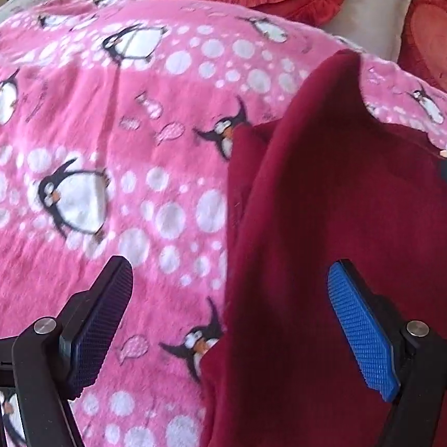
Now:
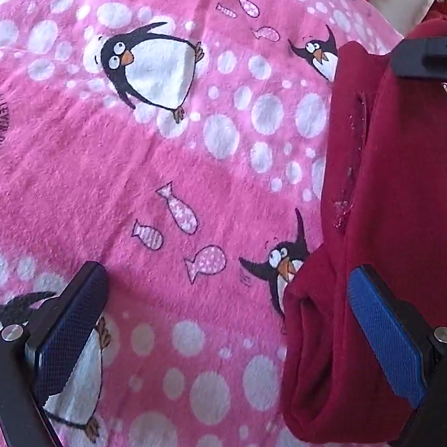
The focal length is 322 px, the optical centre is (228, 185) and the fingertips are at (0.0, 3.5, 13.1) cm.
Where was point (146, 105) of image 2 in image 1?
[75, 233]
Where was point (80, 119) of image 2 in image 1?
[31, 255]
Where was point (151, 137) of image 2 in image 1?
[80, 260]
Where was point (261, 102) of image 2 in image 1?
[162, 212]
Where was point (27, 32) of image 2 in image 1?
out of view
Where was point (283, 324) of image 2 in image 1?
[201, 391]
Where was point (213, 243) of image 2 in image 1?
[136, 334]
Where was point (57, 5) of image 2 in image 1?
[1, 157]
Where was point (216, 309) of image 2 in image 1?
[141, 383]
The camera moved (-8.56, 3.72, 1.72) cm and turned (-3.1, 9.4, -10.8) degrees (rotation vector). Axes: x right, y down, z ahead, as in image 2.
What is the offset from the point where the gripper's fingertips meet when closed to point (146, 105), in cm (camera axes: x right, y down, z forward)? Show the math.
Same point in image 1: (75, 233)
Lens distortion: too large to triangulate
Depth by eye ≈ 14.4 cm
Right of the camera ≈ -3.8 cm
Down from the camera ≈ -3.7 cm
Offset = (right, down, depth) - fingertips = (-3.8, -3.7, 14.4) - (0.0, 3.5, 13.1) = (-3.8, -7.2, 1.3) cm
Is that point where the fingertips would close? no
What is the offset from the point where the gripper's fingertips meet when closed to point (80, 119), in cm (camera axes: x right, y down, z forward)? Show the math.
Same point in image 1: (31, 255)
Lens distortion: too large to triangulate
Depth by eye ≈ 12.9 cm
Right of the camera ≈ -6.5 cm
Down from the camera ≈ -2.9 cm
Offset = (right, down, depth) - fingertips = (-6.5, -2.9, 12.9) - (0.0, 3.5, 13.1) = (-6.5, -6.4, -0.2) cm
Is that point where the fingertips would close? no
